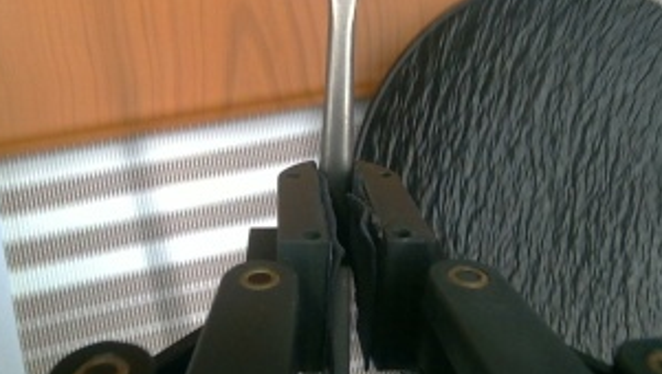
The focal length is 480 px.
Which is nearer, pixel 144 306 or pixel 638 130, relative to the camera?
pixel 144 306

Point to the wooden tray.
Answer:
(102, 16)

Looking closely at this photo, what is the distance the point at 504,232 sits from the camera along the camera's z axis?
0.231 m

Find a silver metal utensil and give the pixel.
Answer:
(337,73)

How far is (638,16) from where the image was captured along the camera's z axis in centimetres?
22.9

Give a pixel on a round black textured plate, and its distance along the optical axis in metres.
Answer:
[561, 148], 0.236 metres

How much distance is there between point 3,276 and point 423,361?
7.38 inches

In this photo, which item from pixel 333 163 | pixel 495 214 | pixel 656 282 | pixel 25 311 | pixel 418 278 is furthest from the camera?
pixel 656 282

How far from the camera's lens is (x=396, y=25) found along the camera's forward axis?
0.228 meters

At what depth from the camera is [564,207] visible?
0.238 metres

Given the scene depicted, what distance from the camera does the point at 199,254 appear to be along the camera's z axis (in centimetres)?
20.8

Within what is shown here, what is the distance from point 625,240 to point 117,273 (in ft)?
0.789

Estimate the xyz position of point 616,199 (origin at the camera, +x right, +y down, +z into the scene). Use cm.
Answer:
(13.9, 0.6, 24.4)

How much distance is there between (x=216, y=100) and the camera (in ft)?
0.682

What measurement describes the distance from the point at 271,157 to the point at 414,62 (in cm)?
7.4

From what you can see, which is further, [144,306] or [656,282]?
[656,282]

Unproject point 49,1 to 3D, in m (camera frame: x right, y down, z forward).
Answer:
(-0.120, -0.079, 0.190)

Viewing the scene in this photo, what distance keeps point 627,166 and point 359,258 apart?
0.691ft

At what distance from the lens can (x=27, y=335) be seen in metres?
0.192

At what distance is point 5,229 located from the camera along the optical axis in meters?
0.189
